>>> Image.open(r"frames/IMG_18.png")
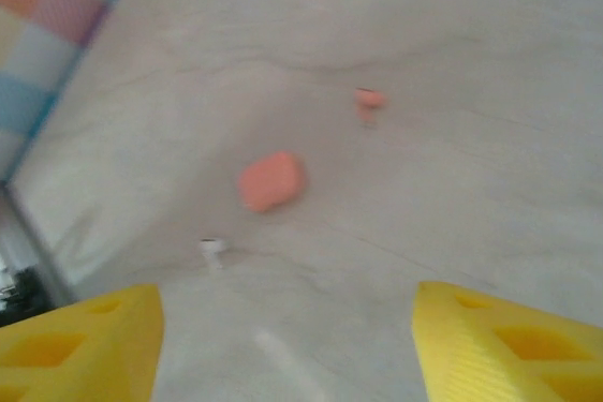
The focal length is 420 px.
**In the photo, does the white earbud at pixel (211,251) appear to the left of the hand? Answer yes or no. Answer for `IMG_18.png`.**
Yes

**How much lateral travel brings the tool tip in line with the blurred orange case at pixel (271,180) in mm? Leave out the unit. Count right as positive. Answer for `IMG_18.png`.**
-9

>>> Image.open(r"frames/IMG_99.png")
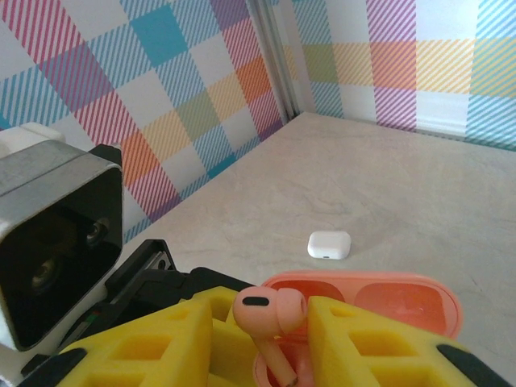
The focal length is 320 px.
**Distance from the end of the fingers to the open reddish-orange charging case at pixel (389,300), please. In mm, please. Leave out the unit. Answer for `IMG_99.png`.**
40

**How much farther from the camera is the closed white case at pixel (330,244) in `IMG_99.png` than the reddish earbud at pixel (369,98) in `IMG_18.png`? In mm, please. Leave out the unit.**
92

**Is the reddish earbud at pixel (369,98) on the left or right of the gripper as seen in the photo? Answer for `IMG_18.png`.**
right

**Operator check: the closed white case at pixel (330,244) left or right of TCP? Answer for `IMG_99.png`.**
right

